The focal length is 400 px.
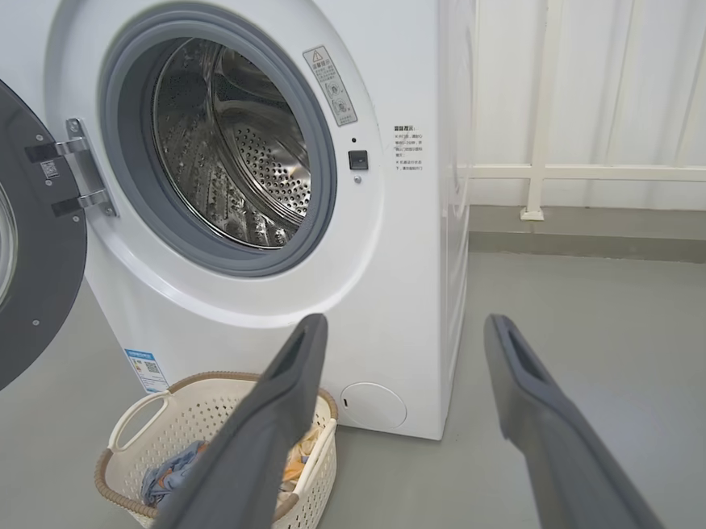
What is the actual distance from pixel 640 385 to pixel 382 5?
718 millimetres

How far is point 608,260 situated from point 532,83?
540 millimetres

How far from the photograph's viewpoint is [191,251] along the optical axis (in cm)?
58.2

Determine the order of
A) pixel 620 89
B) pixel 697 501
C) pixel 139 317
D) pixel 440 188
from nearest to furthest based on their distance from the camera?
pixel 440 188 → pixel 697 501 → pixel 139 317 → pixel 620 89

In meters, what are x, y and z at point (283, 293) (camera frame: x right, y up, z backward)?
(-0.095, -0.038, -0.569)

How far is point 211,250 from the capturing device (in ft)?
1.917

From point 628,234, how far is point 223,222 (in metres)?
1.038

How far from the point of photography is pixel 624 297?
90.1 cm

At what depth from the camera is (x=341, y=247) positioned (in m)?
0.501

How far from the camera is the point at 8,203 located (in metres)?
0.476

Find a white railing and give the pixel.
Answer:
(683, 172)

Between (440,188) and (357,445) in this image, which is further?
(357,445)

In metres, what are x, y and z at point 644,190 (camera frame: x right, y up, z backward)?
(0.885, 0.226, -1.145)

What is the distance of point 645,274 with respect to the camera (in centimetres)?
97.5

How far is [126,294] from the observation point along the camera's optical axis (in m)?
0.651

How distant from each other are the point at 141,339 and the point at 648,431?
0.818 metres

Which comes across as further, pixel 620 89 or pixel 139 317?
pixel 620 89

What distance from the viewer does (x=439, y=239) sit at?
43.5 centimetres
